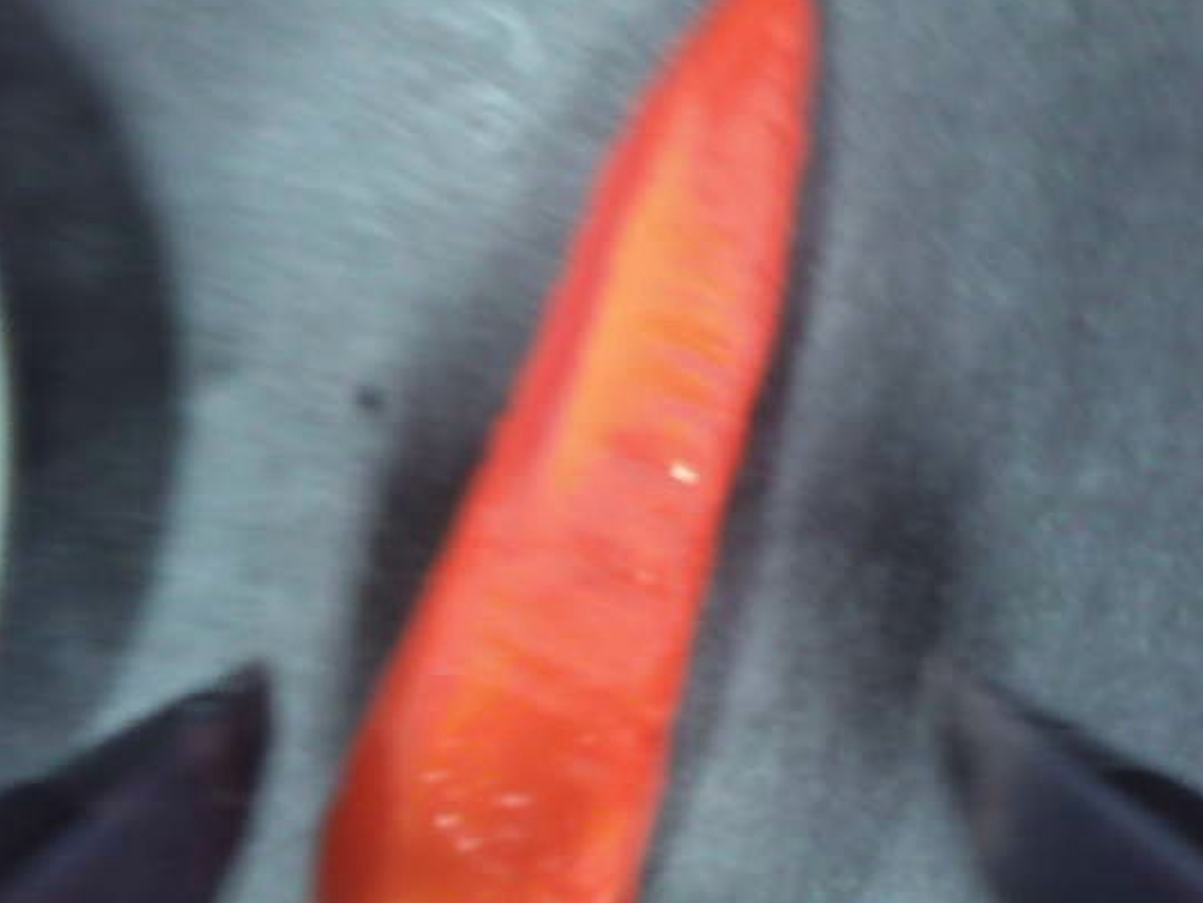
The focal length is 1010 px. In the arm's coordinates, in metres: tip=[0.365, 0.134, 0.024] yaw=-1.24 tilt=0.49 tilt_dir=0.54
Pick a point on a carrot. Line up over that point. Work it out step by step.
Carrot: pixel (592, 560)
Where the gripper would land: (608, 687)
Error right in the picture: about -0.001 m
Error up in the picture: about 0.016 m
Picture right, in the arm's axes = (cos(yaw), sin(yaw)) = (cos(-1.24), sin(-1.24)) = (0.325, -0.946)
Picture up, in the arm's axes = (-sin(yaw), cos(yaw)) = (0.946, 0.325)
Move = error right * picture right + error up * picture up = -0.001 * (0.325, -0.946) + 0.016 * (0.946, 0.325) = (0.015, 0.006) m
Goal = tip + move = (0.365, 0.134) + (0.015, 0.006) = (0.380, 0.140) m
Distance to move = sqrt(0.015^2 + 0.006^2) = 0.016 m
Lined up before moving (within 0.02 m)? 0.016 < 0.02, so yes
